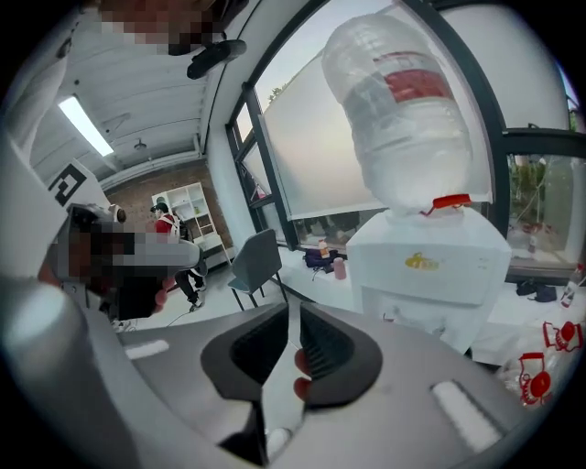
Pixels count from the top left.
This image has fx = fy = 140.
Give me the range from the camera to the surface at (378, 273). roughly 23 cm
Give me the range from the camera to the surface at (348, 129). roughly 73 cm
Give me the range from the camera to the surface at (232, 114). roughly 165 cm
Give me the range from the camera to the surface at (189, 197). roughly 225 cm
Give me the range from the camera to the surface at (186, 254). roughly 11 cm
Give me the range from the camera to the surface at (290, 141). roughly 112 cm
